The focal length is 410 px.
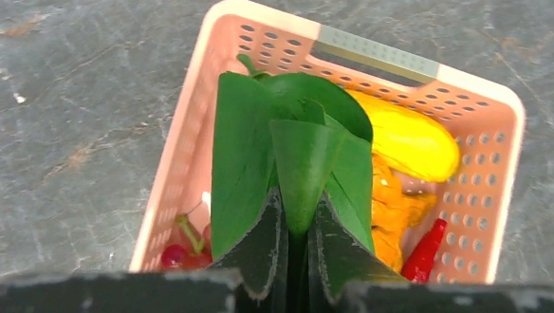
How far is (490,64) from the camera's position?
343 mm

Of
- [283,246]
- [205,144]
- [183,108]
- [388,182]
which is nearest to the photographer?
[283,246]

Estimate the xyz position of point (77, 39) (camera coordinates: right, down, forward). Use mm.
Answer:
(-144, -85, 305)

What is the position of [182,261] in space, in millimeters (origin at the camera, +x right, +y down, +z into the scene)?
(-62, 70, 280)

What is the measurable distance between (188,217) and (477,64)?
0.890 ft

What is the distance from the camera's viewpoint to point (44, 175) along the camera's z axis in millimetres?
297

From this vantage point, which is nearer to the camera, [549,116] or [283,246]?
[283,246]

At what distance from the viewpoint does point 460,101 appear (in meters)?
0.271

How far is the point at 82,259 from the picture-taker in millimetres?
297

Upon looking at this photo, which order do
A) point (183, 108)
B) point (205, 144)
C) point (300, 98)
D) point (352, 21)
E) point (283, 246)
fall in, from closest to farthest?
point (283, 246) < point (300, 98) < point (183, 108) < point (205, 144) < point (352, 21)

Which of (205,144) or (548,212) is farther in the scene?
(548,212)

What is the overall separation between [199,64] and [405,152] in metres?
0.152

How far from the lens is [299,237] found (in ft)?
0.330

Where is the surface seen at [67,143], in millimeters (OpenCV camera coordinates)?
(-147, -9, 300)

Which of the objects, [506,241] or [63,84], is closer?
[63,84]

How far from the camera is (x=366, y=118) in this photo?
17.6cm

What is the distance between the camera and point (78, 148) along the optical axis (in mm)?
301

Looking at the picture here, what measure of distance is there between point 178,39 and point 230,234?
0.212 meters

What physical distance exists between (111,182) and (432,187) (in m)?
0.243

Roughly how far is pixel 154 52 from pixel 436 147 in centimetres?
21.9

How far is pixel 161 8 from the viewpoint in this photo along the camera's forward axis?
1.027 ft

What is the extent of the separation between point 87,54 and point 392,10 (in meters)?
0.240

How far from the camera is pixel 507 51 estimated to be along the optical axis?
1.136ft
